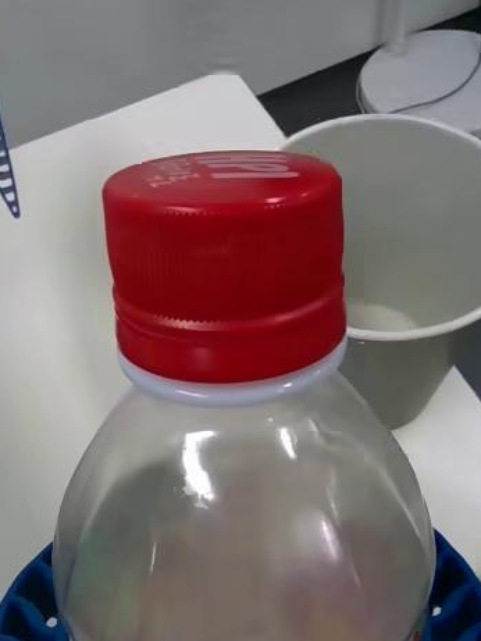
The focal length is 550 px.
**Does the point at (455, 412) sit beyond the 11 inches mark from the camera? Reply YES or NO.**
YES

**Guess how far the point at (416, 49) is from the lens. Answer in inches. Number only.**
80.8

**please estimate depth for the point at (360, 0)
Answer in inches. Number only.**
76.0

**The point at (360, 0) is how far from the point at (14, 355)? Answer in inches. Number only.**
73.3

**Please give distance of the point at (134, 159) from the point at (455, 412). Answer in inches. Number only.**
21.9

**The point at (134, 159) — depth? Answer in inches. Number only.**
31.6

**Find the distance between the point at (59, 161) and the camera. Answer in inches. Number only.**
32.4

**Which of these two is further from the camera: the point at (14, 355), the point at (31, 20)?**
point at (31, 20)

